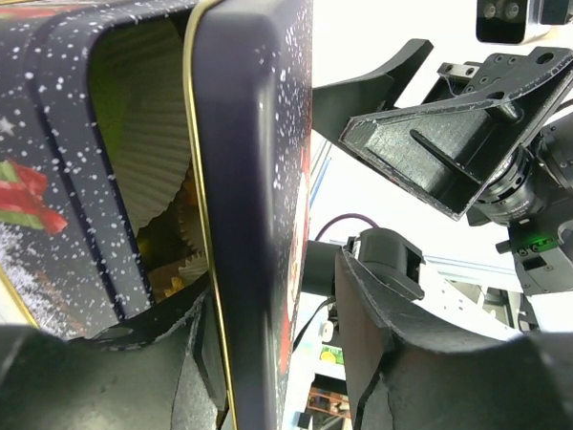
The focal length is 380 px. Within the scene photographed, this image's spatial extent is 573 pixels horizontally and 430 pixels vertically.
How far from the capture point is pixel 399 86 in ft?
0.884

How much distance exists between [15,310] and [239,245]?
0.085m

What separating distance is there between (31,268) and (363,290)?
97mm

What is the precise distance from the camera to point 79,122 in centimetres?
7.3

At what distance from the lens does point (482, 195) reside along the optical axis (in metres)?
0.263

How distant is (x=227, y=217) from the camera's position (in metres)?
0.090

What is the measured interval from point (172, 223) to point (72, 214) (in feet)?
0.217

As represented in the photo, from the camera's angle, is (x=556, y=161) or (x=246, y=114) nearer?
(x=246, y=114)

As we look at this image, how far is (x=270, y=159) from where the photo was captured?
8.4cm

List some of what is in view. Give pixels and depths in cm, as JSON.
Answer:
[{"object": "raised lid", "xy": [257, 157], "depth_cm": 8.2}]

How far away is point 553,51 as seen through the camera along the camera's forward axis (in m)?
0.184

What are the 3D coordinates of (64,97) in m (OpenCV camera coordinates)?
(-0.042, -0.022, 0.071)

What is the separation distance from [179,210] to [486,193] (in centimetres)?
21.3

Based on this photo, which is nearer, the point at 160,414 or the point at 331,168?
the point at 160,414

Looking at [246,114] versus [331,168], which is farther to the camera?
[331,168]

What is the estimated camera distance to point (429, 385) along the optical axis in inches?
2.02

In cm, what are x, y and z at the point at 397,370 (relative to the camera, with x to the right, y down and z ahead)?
(2.0, 2.7, 6.5)

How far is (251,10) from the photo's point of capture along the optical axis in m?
0.081
